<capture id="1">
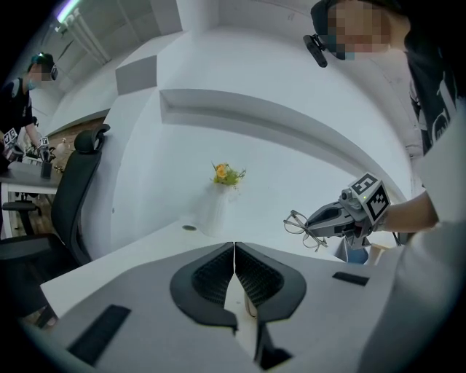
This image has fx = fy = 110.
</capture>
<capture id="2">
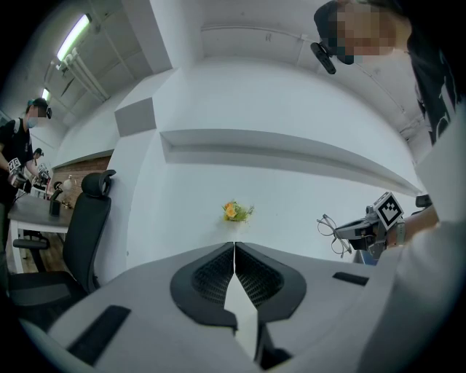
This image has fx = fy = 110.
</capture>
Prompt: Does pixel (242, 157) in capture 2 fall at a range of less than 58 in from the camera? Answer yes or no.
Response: Yes.

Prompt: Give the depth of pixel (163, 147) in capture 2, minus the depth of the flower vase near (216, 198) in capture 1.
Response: 7.5 in.

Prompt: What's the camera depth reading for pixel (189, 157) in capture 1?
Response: 24.1 in.

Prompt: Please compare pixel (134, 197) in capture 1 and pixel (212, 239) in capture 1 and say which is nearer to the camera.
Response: Pixel (212, 239) in capture 1.

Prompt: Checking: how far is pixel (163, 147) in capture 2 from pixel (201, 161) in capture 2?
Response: 11.6 in.

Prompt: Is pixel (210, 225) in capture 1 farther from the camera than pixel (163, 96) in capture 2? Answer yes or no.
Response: No.

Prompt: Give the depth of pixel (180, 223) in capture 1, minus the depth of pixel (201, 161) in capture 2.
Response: -7.9 in.

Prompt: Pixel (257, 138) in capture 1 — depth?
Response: 25.5 in.

